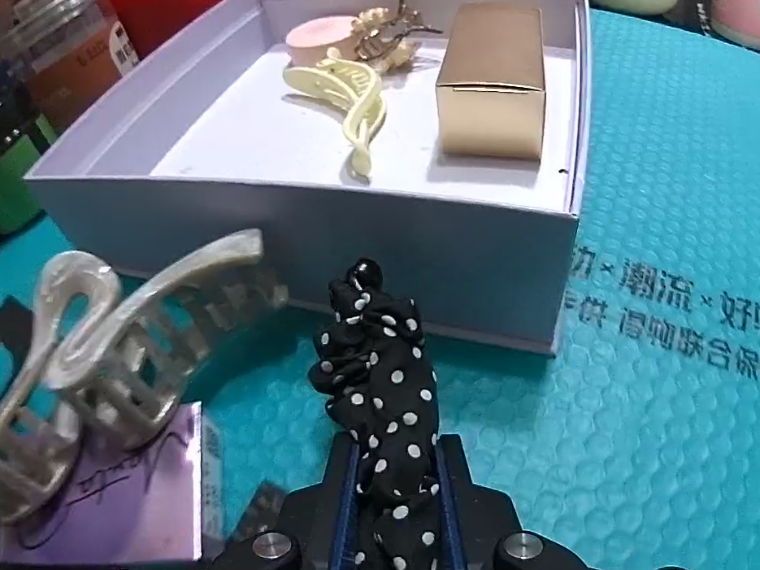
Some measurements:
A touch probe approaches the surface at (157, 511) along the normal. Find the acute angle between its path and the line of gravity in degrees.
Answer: 1 degree
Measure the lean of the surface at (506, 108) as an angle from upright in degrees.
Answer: 2 degrees
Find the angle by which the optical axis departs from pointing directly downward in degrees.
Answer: 39 degrees
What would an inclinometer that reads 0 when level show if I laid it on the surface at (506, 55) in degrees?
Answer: 1 degree
